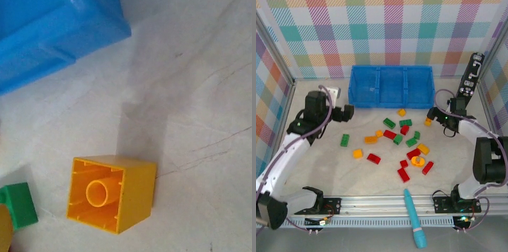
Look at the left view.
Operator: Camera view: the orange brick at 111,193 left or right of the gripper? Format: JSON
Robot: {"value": "left"}
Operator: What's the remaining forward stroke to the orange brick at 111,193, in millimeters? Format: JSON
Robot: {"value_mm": 40}
